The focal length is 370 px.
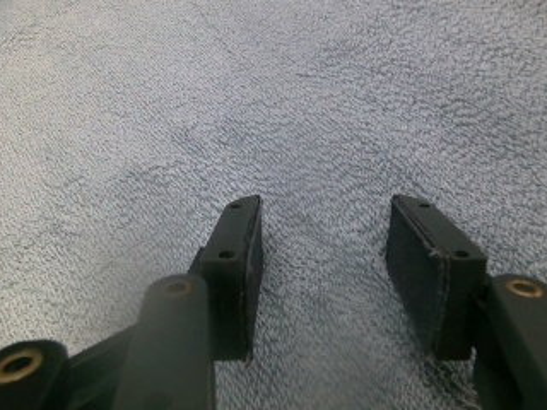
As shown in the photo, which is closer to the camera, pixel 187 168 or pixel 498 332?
pixel 498 332

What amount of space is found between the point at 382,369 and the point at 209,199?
7.9 centimetres

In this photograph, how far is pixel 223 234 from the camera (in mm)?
84

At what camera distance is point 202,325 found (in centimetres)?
6.1

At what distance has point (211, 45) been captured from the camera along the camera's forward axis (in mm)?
175

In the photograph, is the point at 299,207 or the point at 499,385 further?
the point at 299,207

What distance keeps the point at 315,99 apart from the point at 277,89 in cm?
1.8

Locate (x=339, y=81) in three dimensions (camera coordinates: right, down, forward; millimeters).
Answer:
(27, -51, 151)

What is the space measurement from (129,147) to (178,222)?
0.156ft

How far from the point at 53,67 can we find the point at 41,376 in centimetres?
18.2

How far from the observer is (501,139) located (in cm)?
11.8

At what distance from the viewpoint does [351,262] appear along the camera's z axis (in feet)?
0.343

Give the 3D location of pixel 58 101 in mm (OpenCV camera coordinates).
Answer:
(-101, -49, 179)

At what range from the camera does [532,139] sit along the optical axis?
115mm

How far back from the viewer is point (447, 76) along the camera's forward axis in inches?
5.59

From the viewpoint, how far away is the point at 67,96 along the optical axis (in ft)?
0.589

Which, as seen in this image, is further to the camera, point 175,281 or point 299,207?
point 299,207

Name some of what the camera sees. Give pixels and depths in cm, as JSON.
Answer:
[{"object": "towel", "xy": [291, 110], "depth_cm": 14.6}]
